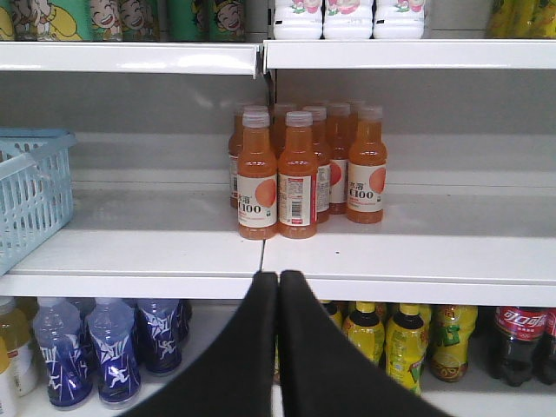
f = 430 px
Which is closer: the spot at [199, 125], the spot at [419, 316]? -> the spot at [419, 316]
What depth would a depth sensor at the camera report for the coke at [520, 343]? In centimetres, please. -> 74.5 cm
Can you tell how far the spot at [331, 158] is from the camera? In centimetres, please. -> 74.0 cm
What is the true 3D distance from the coke at [520, 343] to the spot at [331, 158]? In centimetres, please. -> 45.7 cm
Based on this photo, what's the distance between the spot at [271, 301] and the spot at [445, 284]? In centimetres, please. -> 52.6 cm
Depth to the spot at [271, 301], please. In centimetres, please. -> 9.6 cm
Checking: how far is the spot at [519, 53] from my camera right now? In centimetres, please. -> 45.8 cm
